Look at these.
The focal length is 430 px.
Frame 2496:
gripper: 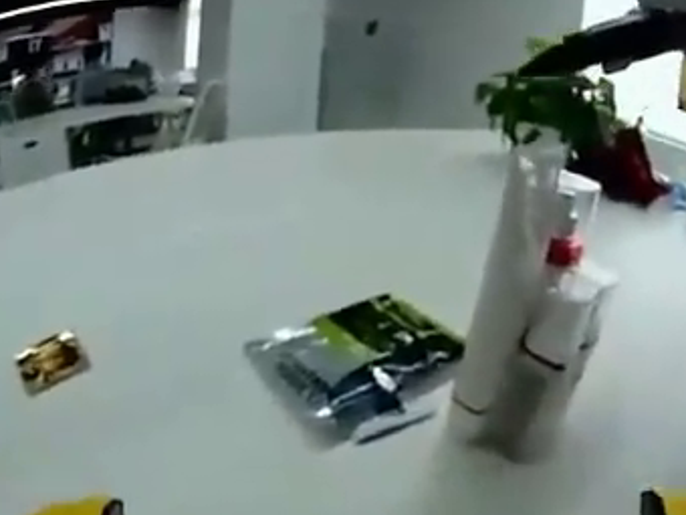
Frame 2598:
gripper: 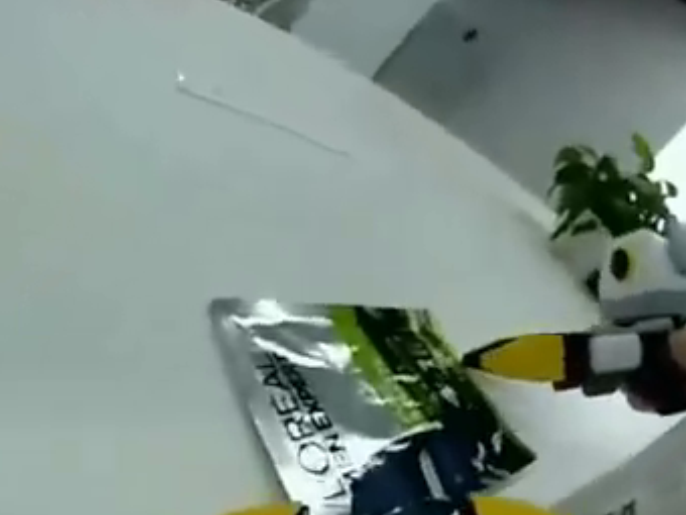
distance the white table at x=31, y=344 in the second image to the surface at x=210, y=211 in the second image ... 12.6 cm
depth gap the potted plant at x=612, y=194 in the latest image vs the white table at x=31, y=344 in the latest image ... 65.8 cm
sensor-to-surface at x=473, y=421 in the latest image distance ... 21.2 cm
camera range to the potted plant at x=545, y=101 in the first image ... 86.4 cm
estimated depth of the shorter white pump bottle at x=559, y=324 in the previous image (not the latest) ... 19.6 cm
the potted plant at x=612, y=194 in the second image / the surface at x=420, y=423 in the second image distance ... 81.3 cm
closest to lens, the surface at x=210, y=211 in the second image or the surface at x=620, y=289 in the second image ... the surface at x=210, y=211 in the second image
